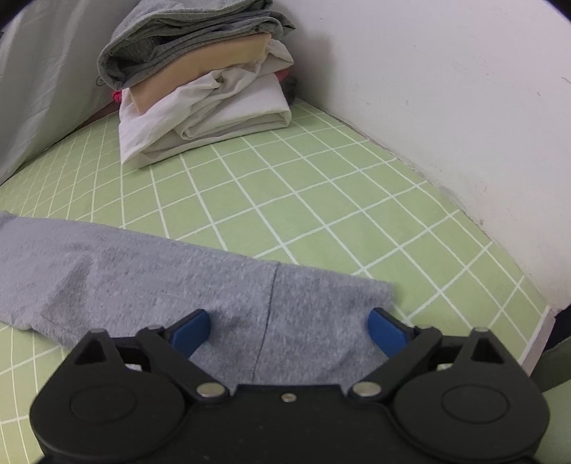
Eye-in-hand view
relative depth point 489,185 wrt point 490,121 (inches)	1
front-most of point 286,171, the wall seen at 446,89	wall seen at 446,89
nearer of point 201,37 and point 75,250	point 75,250
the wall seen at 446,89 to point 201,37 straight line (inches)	10
